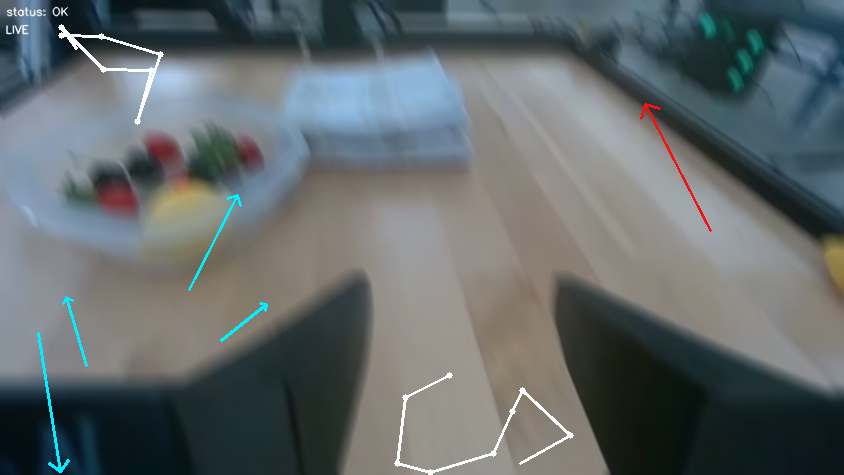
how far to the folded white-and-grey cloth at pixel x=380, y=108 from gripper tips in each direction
Left 0.047 meters, up 0.027 meters and forward 0.300 meters.
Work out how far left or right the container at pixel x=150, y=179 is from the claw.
Left 0.222 meters.
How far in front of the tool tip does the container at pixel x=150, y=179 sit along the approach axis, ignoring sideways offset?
0.231 meters.
